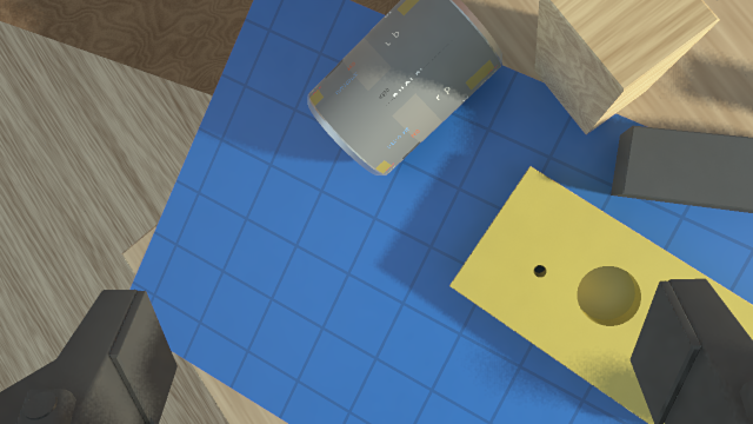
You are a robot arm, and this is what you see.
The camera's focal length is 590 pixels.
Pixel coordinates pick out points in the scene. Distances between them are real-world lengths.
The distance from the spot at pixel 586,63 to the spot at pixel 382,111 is 13 cm.
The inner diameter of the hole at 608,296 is 4 cm.
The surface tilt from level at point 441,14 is 2 deg.
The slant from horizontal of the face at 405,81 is 19 deg.
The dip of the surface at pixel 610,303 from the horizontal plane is 0 deg.
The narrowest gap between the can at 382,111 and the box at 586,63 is 2 cm.
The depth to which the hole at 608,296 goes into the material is 2 cm.
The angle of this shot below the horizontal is 76 deg.
